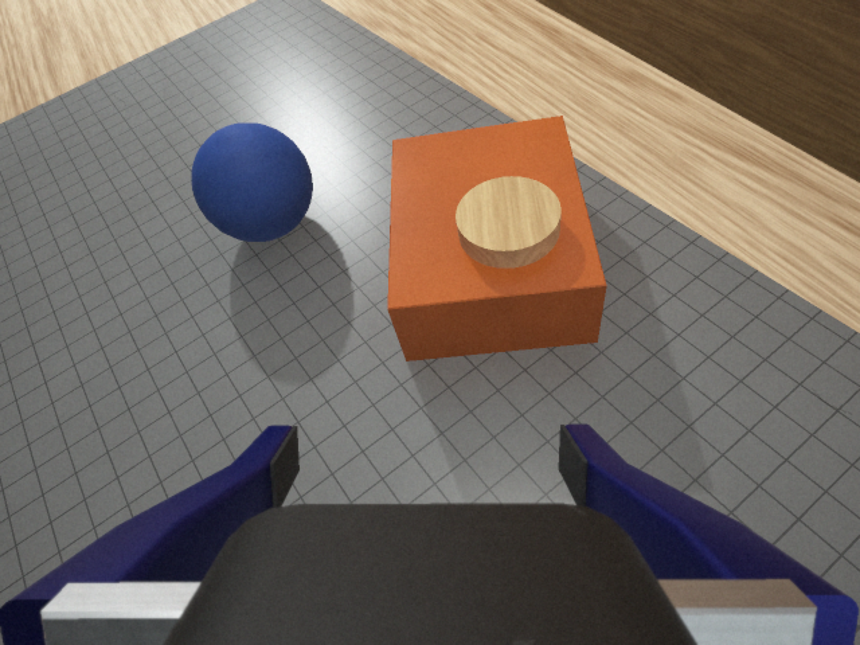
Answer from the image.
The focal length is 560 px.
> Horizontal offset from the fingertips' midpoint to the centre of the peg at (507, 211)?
4.2 in.
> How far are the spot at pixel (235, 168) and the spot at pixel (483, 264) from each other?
4.7 in.
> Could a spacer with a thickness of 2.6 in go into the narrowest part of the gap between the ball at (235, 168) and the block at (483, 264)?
No.
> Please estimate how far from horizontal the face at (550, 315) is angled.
90°.
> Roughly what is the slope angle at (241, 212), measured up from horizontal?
77°.
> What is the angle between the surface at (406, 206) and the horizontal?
0°.
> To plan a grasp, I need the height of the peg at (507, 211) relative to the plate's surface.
0.4 in.
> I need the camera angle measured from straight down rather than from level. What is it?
36°.
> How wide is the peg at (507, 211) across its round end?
1.6 in.
